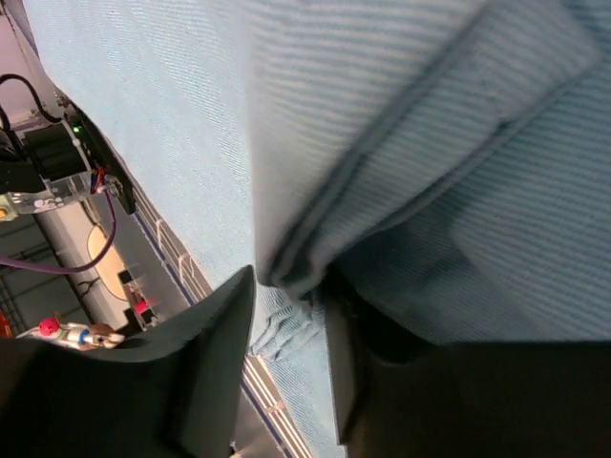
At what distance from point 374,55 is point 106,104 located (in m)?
0.24

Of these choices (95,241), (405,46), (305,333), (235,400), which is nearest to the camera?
(405,46)

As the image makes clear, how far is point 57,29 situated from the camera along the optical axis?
0.24 m

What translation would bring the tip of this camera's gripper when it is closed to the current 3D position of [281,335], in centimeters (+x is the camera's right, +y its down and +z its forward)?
(-0.4, 2.7, 1.1)

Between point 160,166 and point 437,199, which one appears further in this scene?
point 160,166

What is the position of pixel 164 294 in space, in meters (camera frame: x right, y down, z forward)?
(-0.208, 0.088, 0.548)

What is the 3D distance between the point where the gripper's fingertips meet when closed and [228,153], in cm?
6.1

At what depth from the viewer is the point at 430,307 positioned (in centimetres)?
11.7

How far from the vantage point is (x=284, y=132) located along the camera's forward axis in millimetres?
83

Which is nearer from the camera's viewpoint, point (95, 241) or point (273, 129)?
point (273, 129)

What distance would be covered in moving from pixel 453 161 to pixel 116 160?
0.44 metres

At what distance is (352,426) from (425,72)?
0.07 meters

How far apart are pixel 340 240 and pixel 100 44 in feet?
0.66

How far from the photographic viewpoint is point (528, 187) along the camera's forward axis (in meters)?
0.07

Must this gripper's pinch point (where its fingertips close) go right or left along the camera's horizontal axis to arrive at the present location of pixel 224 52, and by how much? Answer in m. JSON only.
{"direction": "left", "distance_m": 0.022}

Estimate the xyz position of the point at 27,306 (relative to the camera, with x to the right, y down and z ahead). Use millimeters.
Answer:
(-1621, 419, 2150)

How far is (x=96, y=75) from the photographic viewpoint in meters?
0.24

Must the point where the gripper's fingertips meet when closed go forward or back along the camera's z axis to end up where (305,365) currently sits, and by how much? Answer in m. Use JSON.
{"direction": "forward", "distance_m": 0.026}

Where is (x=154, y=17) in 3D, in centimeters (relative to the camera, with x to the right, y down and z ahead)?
(-6.5, -9.2, 15.7)

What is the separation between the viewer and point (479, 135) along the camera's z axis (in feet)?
0.22

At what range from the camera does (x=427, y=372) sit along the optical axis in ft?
0.13

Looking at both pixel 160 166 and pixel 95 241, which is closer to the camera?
pixel 160 166

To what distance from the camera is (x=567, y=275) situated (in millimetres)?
78

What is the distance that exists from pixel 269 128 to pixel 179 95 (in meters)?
0.11

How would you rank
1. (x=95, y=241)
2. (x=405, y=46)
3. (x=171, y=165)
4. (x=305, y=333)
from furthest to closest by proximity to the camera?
(x=95, y=241), (x=171, y=165), (x=305, y=333), (x=405, y=46)

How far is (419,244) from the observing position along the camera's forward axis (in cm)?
10.7

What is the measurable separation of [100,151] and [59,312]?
7.225 ft
